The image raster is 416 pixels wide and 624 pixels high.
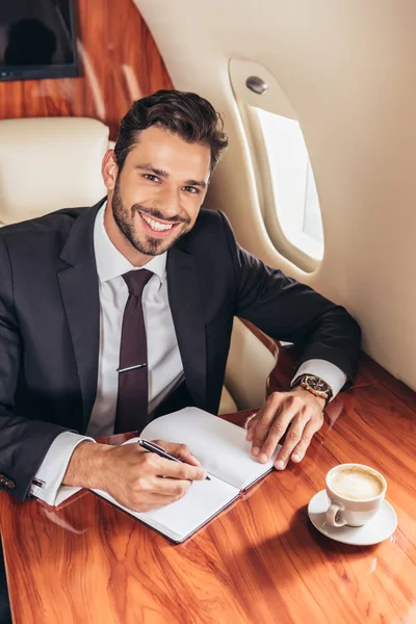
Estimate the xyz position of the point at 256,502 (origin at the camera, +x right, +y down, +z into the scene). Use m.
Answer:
(0.10, 0.38, 1.44)

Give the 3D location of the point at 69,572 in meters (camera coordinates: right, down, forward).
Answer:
(-0.24, 0.45, 1.25)

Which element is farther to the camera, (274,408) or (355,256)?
(355,256)

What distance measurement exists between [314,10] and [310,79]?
24cm

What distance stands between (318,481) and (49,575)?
57cm

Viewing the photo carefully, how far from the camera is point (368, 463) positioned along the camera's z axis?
1577mm

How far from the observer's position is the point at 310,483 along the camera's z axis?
1.50 meters

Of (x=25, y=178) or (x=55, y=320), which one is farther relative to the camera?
(x=25, y=178)

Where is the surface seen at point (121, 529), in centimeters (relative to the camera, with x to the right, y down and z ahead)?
(-16, 40, 134)

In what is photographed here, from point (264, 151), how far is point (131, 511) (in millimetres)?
1752

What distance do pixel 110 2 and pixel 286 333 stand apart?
158cm

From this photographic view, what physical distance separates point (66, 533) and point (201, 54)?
180 centimetres

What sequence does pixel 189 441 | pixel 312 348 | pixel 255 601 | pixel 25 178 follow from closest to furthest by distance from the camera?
1. pixel 255 601
2. pixel 189 441
3. pixel 312 348
4. pixel 25 178

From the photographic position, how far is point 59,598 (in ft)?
3.91

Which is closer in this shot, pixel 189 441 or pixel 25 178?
pixel 189 441

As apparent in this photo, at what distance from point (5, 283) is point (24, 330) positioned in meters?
0.12

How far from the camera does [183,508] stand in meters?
1.39

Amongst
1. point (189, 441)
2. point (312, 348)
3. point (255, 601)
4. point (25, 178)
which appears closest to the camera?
point (255, 601)

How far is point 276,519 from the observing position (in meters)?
1.39

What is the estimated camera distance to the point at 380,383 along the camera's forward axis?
6.30 ft

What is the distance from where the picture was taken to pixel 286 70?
2053 mm

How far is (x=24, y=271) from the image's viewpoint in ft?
5.87

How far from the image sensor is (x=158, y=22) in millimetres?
2738
